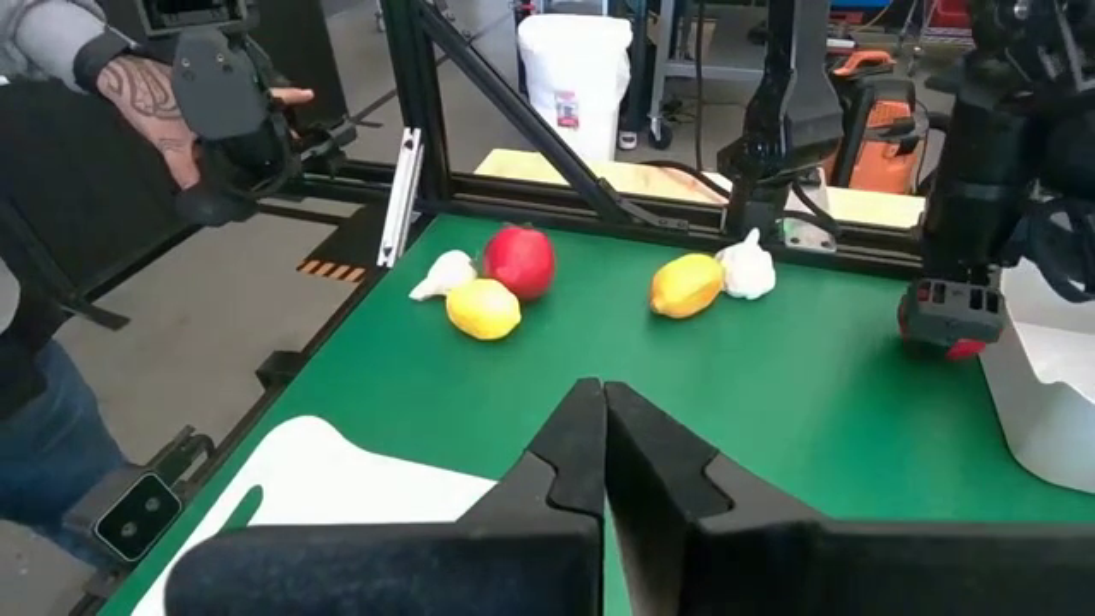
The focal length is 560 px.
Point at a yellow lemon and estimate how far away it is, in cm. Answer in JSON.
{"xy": [481, 302], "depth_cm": 47.4}
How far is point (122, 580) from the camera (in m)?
0.338
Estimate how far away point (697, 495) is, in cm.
6.4
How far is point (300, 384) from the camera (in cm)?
45.8
